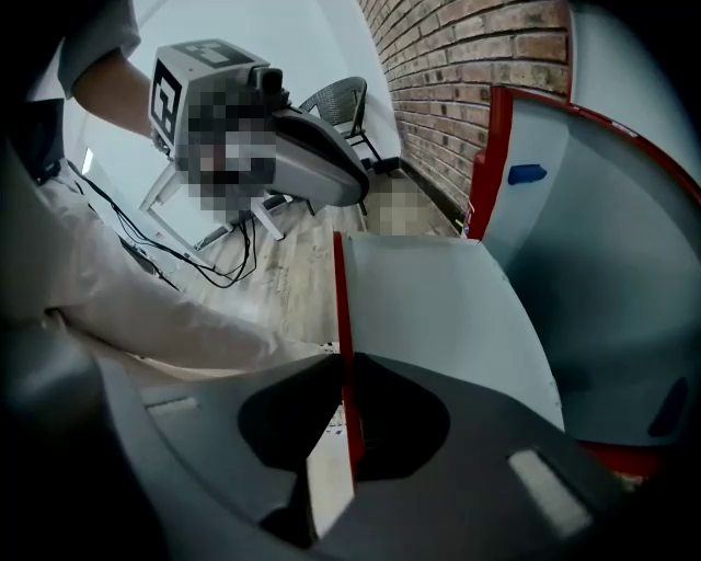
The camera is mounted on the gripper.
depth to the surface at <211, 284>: 1.028 meters
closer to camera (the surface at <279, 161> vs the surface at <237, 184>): the surface at <279, 161>
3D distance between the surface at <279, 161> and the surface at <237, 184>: 0.055 meters
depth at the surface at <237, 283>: 0.909 meters
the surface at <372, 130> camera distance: 0.878 meters
